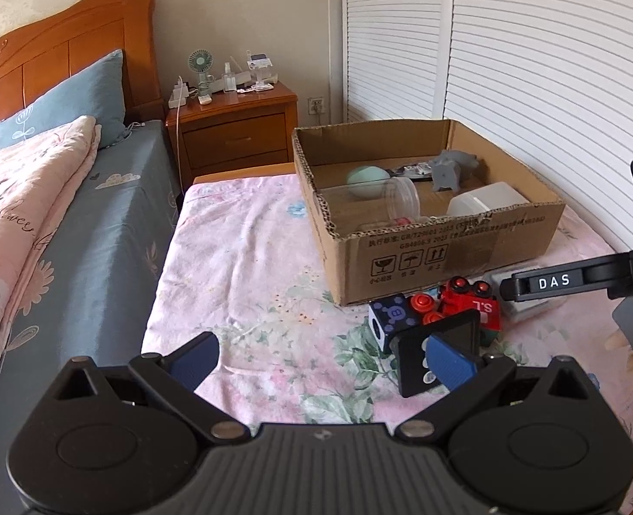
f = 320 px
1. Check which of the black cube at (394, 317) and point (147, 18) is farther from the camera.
Point (147, 18).
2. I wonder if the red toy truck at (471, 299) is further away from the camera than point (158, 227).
No.
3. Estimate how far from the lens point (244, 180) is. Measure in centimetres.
44.5cm.
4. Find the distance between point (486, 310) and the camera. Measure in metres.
0.226m.
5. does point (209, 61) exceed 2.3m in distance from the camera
No.
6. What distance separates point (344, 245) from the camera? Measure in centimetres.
22.3cm.
